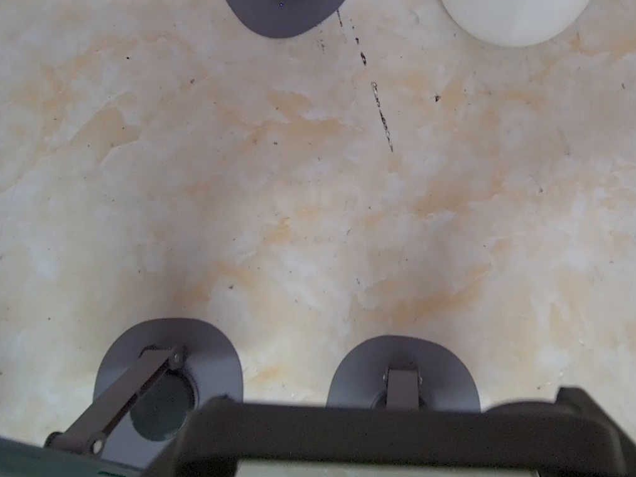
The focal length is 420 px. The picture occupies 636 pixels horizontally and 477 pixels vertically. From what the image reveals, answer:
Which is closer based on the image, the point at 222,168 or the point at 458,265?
the point at 458,265

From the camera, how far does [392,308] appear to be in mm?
237

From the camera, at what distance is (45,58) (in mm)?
291

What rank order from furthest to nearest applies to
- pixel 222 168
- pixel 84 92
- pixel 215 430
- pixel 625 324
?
pixel 84 92, pixel 222 168, pixel 625 324, pixel 215 430

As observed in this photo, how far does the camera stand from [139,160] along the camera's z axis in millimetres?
274

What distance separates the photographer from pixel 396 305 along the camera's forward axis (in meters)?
0.236

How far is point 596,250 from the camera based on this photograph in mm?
213

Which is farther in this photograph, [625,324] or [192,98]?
[192,98]

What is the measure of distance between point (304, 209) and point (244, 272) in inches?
1.88

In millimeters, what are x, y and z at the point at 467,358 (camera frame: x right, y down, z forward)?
(82, 61, 226)

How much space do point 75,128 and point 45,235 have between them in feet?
0.202

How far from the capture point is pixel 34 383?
0.278 metres

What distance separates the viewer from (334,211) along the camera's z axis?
0.247 m

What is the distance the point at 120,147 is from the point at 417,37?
19.1cm

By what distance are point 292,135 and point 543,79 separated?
0.503 feet

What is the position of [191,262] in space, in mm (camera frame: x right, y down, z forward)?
(-70, 11, 263)

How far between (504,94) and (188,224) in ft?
0.654

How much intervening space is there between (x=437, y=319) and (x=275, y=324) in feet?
0.296

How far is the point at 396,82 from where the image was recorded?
24.2cm

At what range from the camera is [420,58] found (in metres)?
0.240

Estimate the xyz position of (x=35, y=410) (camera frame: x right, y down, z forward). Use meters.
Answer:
(-0.151, 0.086, 0.277)

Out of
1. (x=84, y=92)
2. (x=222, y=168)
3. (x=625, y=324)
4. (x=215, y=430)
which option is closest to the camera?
(x=215, y=430)

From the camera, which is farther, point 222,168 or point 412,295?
point 222,168
